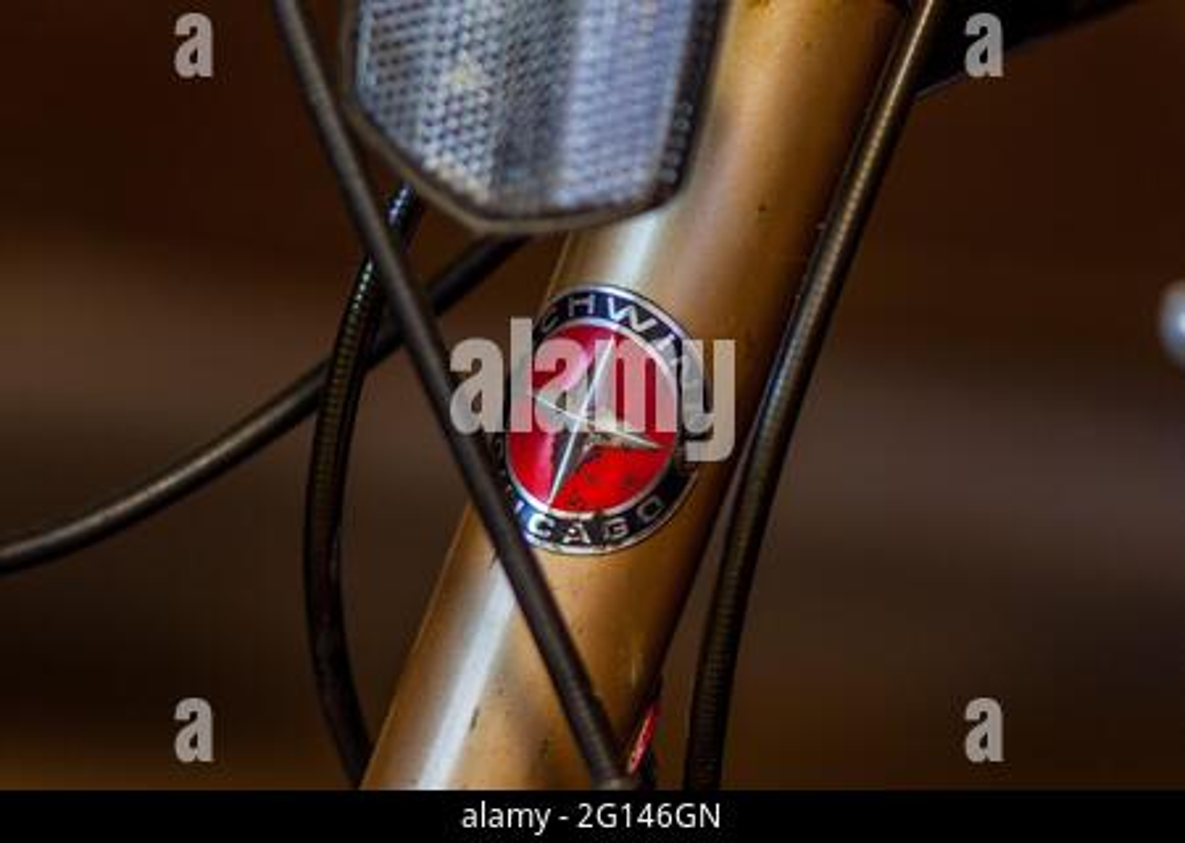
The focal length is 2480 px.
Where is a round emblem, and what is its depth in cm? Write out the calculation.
Pixel: (599, 422)
Edges: (580, 551), (617, 291)
Apparent size = √((617 - 580)² + (551 - 291)²) = 263 px
Actual size ≈ 4.0 cm
Depth = focal length · actual size / apparent size = 2480 · 4.0 / 263 = 37.7 cm
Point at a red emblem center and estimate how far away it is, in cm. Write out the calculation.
Pixel: (596, 425)
Edges: (554, 512), (635, 341)
Apparent size = √((635 - 554)² + (512 - 341)²) = 189 px
Actual size ≈ 2.9 cm
Depth = focal length · actual size / apparent size = 2480 · 2.9 / 189 = 38.1 cm
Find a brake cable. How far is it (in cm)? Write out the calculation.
Pixel: (335, 493)
Edges: (351, 783), (404, 188)
Apparent size = √((404 - 351)² + (783 - 188)²) = 597 px
Actual size ≈ 10.1 cm
Depth = focal length · actual size / apparent size = 2480 · 10.1 / 597 = 42.0 cm
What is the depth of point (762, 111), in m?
0.374
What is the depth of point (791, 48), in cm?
37.4
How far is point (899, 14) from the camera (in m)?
0.383
